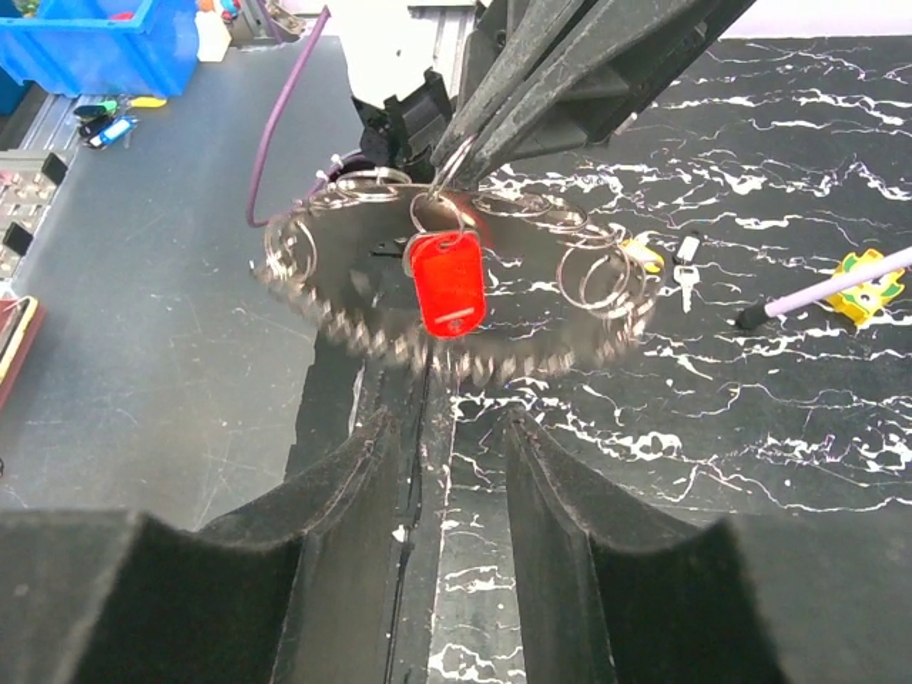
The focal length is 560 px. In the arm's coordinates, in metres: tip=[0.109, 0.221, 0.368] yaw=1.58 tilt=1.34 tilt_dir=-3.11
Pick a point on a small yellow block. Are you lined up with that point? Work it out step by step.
Small yellow block: at (859, 270)
Spot straight below the gripper: (487, 566)
Error right in the image ≈ 0.308 m
Error up in the image ≈ 0.211 m
Image right, in the arm's axes = (cos(yaw), sin(yaw)) = (cos(1.58), sin(1.58)) = (-0.009, 1.000)
Image up, in the arm's axes = (-sin(yaw), cos(yaw)) = (-1.000, -0.009)
Move = error right * image right + error up * image up = 0.308 * (-0.009, 1.000) + 0.211 * (-1.000, -0.009) = (-0.214, 0.306) m
Goal = tip + move = (0.109, 0.221) + (-0.214, 0.306) = (-0.105, 0.527) m
Length of the move = sqrt((-0.214)^2 + 0.306^2) = 0.373 m
Lined up (within 0.02 m)? 0.373 >= 0.02, so no
